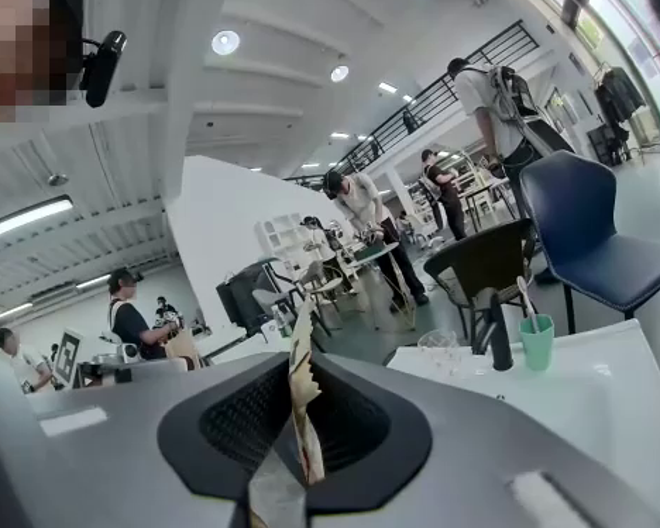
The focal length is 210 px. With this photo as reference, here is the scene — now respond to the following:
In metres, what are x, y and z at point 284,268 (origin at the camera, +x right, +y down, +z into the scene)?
(-0.586, 0.057, 2.707)

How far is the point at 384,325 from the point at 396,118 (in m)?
5.865

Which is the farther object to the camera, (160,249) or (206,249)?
(160,249)

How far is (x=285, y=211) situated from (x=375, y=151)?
3.647 metres

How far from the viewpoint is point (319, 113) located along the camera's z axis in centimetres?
547.4

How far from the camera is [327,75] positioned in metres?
4.534

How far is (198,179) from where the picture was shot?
110.13 inches

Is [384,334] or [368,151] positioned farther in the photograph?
[368,151]

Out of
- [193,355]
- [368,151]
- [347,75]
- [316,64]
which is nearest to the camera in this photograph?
[193,355]

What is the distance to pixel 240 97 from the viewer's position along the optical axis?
4117mm

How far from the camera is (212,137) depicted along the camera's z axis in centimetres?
473.6

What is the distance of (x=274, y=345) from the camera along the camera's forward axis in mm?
1110

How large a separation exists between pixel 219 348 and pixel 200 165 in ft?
9.608

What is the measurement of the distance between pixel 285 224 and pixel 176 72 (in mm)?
3168

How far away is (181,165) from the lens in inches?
71.01

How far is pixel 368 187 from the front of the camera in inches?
72.80

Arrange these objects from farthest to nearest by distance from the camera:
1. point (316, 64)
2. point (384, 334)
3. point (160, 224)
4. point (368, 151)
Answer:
point (368, 151)
point (316, 64)
point (160, 224)
point (384, 334)

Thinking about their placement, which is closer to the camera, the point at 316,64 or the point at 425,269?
the point at 425,269

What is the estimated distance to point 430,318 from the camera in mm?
1646

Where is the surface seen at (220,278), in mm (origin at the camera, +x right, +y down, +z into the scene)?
(-1456, 203, 2646)

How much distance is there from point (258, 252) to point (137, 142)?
2.276 metres

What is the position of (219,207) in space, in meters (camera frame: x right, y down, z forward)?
(-1.695, -0.865, 2.960)

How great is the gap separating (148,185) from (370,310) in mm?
3196
